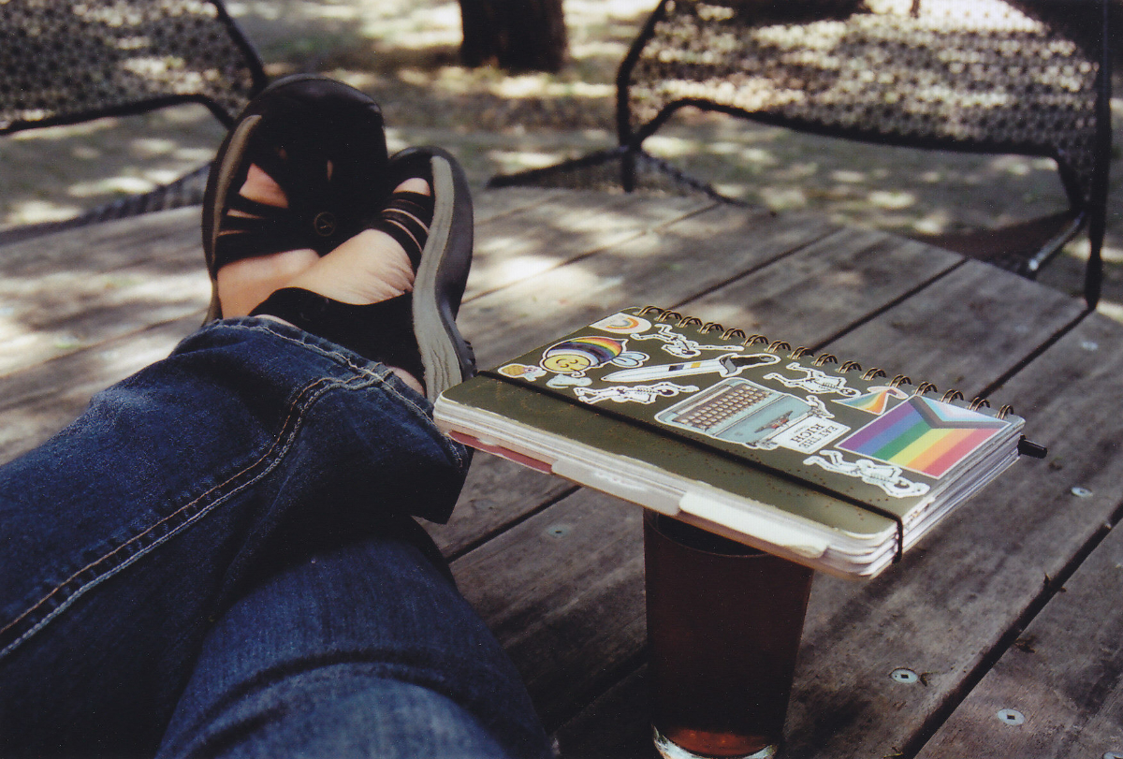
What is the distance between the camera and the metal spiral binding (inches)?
23.9 inches.
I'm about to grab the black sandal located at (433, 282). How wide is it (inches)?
4.0 inches.
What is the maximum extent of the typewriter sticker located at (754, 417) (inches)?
3.0 inches.
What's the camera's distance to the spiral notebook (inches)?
21.3 inches.
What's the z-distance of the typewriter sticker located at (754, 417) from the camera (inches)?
21.7 inches.
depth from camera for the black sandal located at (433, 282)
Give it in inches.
31.2 inches.
